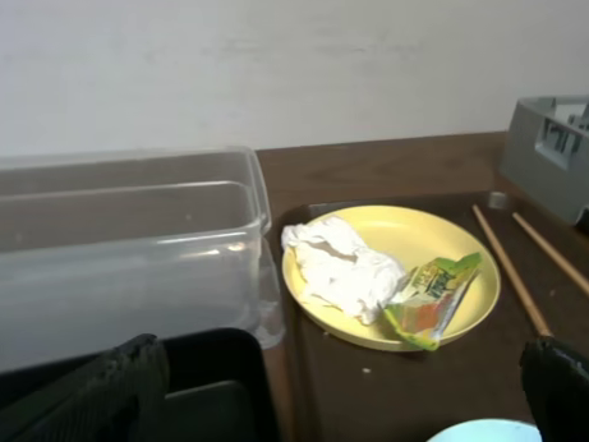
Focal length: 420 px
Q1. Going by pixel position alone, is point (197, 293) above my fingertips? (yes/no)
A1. yes

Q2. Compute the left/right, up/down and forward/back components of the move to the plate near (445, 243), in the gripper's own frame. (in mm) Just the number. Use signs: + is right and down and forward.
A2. (98, 133, 280)

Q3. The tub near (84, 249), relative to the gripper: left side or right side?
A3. left

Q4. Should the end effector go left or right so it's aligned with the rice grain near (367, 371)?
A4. right

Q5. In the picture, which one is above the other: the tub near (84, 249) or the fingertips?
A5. the tub near (84, 249)

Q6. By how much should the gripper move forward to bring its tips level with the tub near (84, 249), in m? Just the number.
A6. 0.236

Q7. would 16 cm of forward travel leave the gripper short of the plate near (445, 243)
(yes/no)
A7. yes

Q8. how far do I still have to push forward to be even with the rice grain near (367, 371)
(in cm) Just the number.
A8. 14.0

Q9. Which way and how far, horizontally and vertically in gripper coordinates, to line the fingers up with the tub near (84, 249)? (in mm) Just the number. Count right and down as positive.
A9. (-225, 114)

